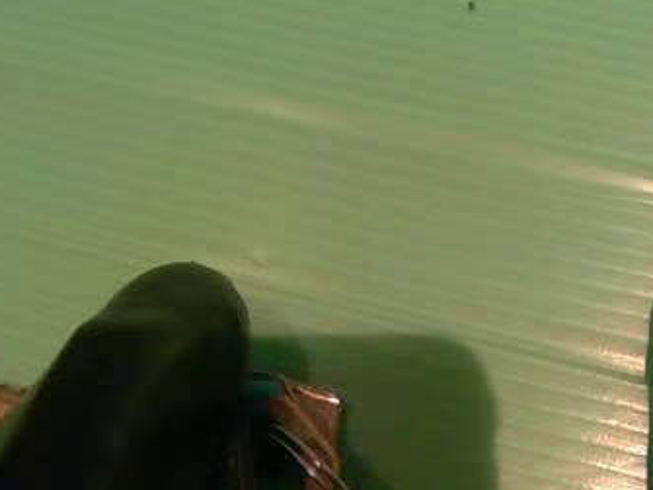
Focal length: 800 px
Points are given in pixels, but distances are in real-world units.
> What is the direct line distance between point (172, 168) and point (523, 204)? Reply in plain English.
The segment joining point (172, 168) and point (523, 204) has a length of 5.6 cm.
> How far does point (269, 397) lie from the point of view of this shot? Reply in plain English.
The camera is separated from point (269, 397) by 8.5 cm.
> Straight-line distance, point (18, 364) to point (439, 6)? Reply in plain English.
The vector from point (18, 364) to point (439, 6) has a length of 8.8 cm.
